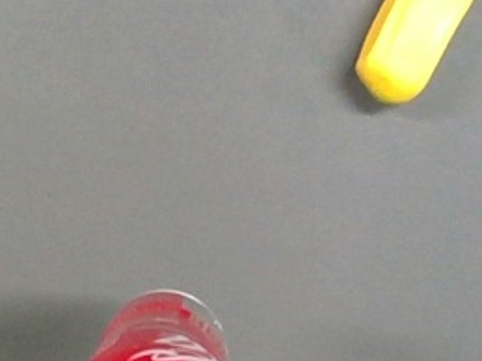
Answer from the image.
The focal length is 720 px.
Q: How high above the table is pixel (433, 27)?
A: 5.0 cm
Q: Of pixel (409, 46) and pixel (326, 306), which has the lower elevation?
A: Pixel (326, 306)
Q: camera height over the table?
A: 45.7 cm
